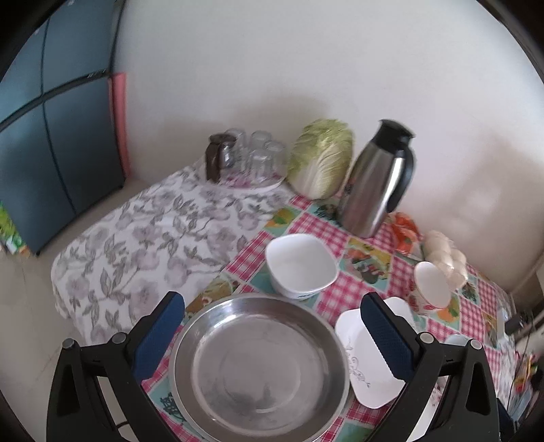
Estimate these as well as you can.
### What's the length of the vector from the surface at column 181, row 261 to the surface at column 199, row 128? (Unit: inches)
25.6 in

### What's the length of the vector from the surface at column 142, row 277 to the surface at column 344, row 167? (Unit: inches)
18.9 in

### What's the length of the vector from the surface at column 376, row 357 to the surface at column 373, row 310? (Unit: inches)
10.3 in

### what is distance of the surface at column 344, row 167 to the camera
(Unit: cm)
44.8 cm

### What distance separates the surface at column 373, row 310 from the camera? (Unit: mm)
90 mm

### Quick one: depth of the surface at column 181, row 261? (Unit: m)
0.353 m

